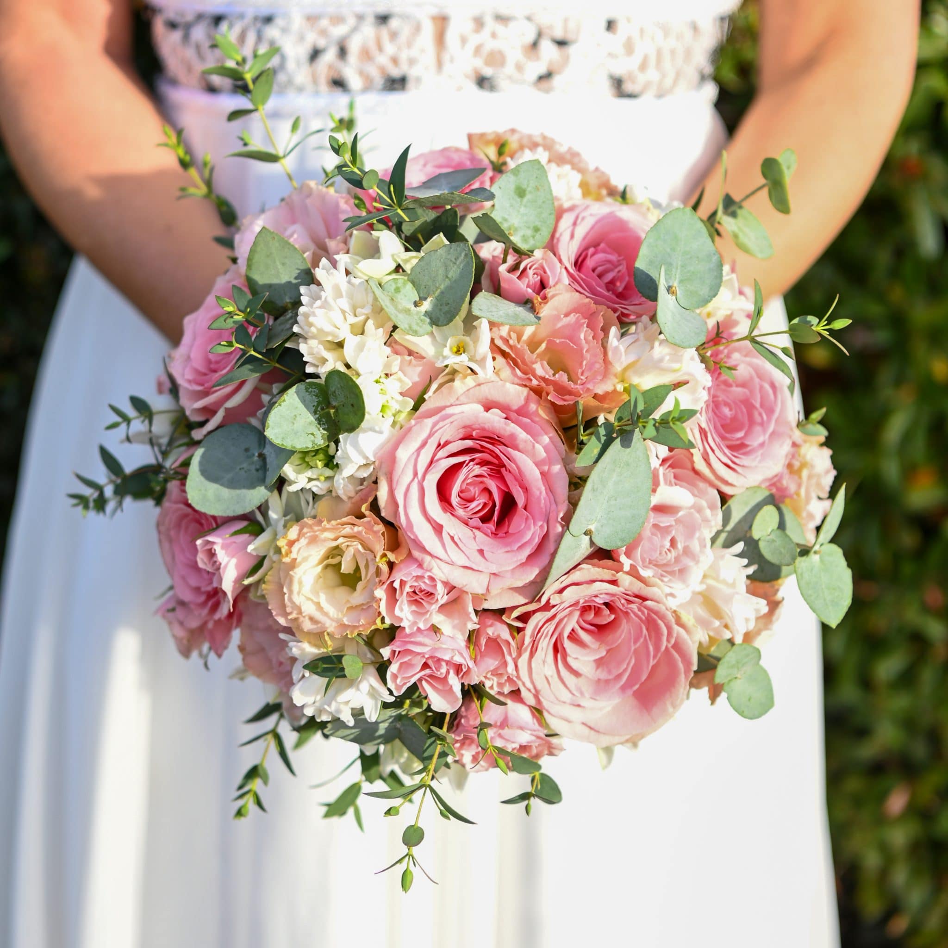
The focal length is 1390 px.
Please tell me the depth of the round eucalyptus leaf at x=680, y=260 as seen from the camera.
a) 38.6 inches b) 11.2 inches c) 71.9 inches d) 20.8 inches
d)
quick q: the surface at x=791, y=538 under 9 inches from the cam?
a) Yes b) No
b)
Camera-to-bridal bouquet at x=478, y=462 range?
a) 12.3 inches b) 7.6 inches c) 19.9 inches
c)
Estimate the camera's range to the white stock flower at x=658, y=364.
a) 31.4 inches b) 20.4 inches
b)
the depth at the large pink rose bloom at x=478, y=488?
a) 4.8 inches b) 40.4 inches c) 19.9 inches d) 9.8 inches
c)
